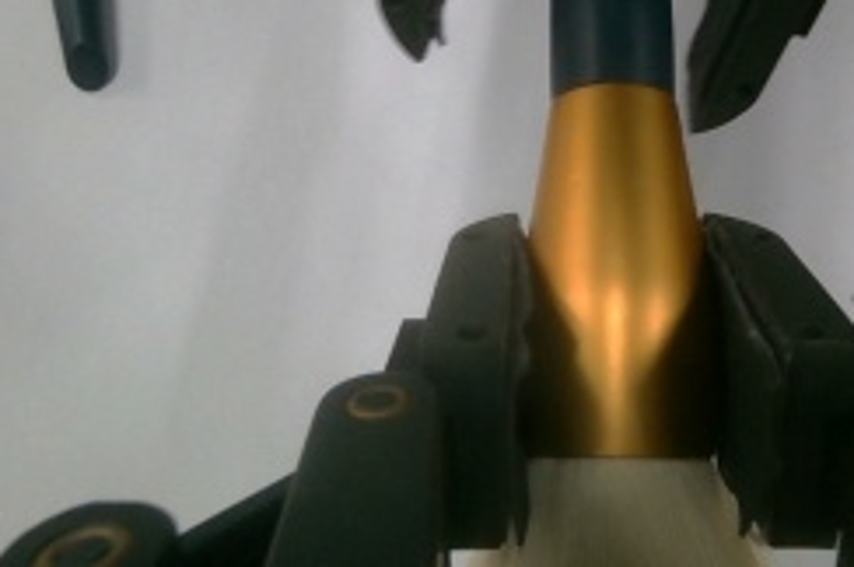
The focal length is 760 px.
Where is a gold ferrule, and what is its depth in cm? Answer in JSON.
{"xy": [617, 393], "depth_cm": 7.5}
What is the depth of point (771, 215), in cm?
20.7
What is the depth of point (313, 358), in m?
0.174
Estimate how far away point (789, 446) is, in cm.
6.7
